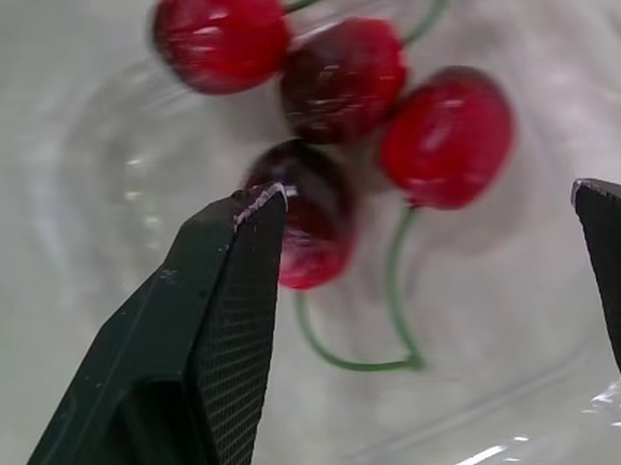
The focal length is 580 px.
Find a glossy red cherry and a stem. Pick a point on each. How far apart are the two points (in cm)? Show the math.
Glossy red cherry: at (342, 81), depth ~ 11.9 cm
Stem: at (414, 361), depth ~ 14.1 cm
Difference in the image plane ~ 6.8 cm
Depth difference = 14.1 - 11.9 = 2.2 cm
Straight-line distance = sqrt(difference in the image plane**2 + depth difference**2) = sqrt(6.8**2 + 2.2**2) = 7.1 cm
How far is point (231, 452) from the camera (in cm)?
6.9
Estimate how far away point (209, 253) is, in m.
0.072
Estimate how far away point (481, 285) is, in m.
0.141
